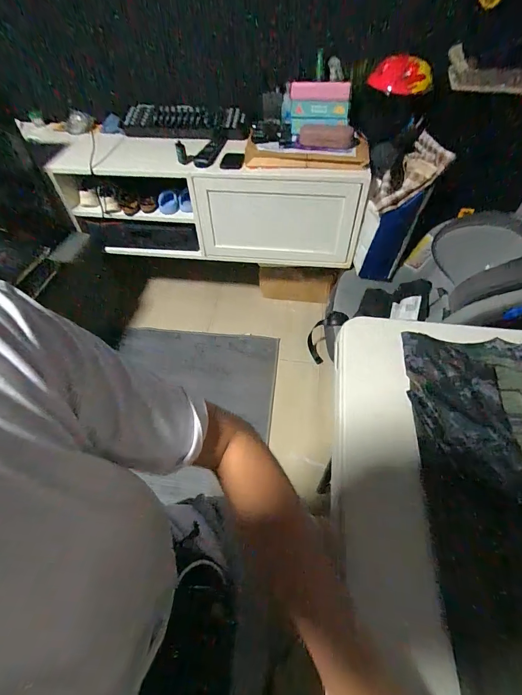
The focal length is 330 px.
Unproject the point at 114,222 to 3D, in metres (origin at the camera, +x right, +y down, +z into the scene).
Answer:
(-0.550, -0.472, 1.260)

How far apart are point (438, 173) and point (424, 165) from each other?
0.074 metres

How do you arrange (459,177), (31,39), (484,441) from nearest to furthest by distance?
(484,441), (459,177), (31,39)

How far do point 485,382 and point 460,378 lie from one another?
33 millimetres

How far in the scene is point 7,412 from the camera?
0.212 m

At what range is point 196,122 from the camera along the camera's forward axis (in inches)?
48.79

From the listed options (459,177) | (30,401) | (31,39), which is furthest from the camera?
(31,39)

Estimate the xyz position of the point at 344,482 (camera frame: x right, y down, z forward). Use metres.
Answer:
(0.099, 0.162, 0.400)

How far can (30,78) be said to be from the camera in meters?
1.226

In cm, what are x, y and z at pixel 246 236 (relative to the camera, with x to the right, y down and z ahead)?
(-5.4, -41.4, 125.0)

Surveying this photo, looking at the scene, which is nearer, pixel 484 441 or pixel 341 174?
pixel 484 441

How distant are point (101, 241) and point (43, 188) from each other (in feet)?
0.809

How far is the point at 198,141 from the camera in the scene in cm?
118.0

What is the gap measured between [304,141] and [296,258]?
0.384 meters

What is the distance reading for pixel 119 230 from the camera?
129.3cm

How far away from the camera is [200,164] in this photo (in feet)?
3.520

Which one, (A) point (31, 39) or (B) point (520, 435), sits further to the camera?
(A) point (31, 39)

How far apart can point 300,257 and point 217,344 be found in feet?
1.637

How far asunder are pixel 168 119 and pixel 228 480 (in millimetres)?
1401

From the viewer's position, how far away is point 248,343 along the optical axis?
1.427m

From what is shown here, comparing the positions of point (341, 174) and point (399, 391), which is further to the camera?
point (341, 174)

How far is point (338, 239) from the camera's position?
46.46 inches

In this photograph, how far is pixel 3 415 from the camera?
0.209 m
